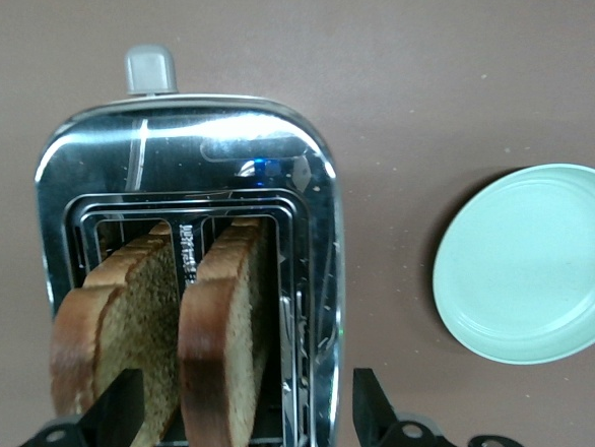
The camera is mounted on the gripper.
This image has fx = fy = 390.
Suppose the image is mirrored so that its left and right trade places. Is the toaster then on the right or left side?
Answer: Right
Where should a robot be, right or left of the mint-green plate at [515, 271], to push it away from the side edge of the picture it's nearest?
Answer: Right
